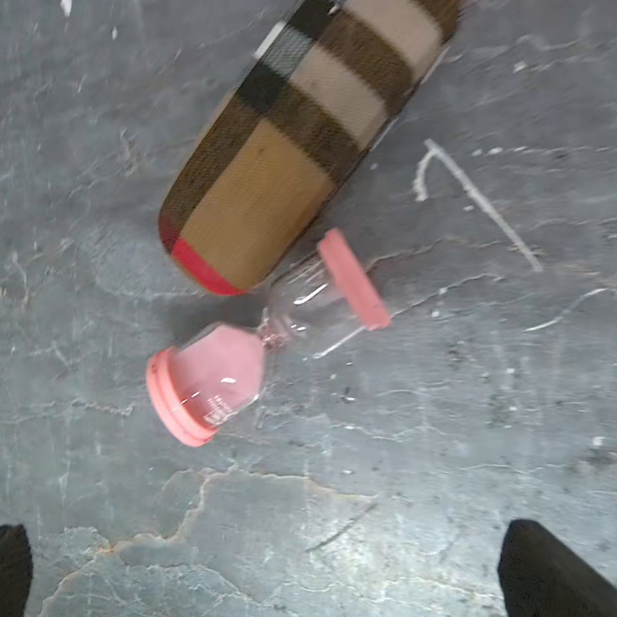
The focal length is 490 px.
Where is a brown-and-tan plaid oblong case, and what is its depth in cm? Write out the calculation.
Location: (345, 59)
Edges: (254, 65), (367, 151)
Size in pixels = √((367 − 254)² + (151 − 65)²) = 142 px
Real size ≈ 5.8 cm
Distance = focal length × real size ÷ size in pixels = 490 × 5.8 ÷ 142 = 20.0 cm
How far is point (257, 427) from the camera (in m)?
0.231
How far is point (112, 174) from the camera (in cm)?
25.5
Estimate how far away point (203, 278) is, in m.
0.206
